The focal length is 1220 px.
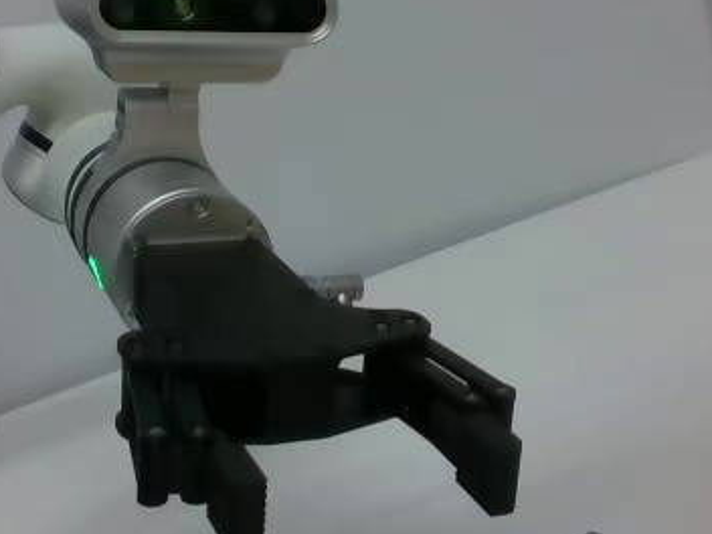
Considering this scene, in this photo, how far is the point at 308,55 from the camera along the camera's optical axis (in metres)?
0.852

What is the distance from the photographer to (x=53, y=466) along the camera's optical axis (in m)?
0.733

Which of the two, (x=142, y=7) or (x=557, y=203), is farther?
(x=557, y=203)

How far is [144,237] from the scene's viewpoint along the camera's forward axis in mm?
416

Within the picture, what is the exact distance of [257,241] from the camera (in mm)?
424

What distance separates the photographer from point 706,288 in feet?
2.316

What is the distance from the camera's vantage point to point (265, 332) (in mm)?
359

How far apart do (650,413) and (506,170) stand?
0.348 m

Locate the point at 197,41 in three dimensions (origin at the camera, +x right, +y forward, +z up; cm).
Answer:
(-5.4, 41.1, 7.7)

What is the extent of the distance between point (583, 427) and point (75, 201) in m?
0.271

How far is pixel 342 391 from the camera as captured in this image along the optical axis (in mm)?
363

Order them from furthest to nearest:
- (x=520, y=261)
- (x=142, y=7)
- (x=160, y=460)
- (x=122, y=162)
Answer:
(x=520, y=261), (x=122, y=162), (x=142, y=7), (x=160, y=460)

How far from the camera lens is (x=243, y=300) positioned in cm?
37.7

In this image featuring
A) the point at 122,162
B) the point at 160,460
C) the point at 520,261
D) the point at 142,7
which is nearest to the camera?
the point at 160,460

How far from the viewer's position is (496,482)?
1.122 feet

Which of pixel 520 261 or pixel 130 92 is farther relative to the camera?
pixel 520 261

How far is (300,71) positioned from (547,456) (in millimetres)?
376

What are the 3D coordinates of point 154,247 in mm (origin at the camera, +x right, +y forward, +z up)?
(-68, 412, 6)

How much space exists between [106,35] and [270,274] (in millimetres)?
96

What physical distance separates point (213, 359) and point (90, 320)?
0.538m

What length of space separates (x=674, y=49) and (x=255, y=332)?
0.638m

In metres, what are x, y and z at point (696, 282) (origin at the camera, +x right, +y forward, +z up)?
(0.194, 0.716, -0.008)
